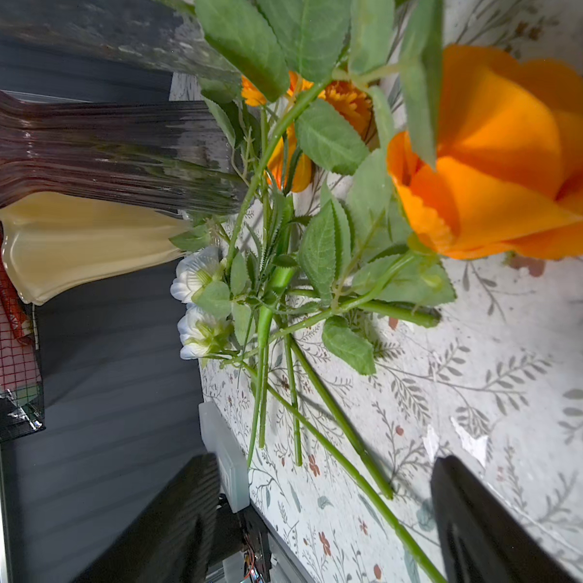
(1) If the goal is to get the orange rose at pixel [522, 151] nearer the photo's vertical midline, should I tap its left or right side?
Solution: right
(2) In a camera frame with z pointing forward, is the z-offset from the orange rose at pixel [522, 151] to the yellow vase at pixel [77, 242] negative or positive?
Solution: positive
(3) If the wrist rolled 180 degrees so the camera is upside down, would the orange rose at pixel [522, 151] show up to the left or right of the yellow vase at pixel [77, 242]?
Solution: left
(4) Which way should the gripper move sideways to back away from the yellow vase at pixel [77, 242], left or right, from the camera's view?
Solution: right
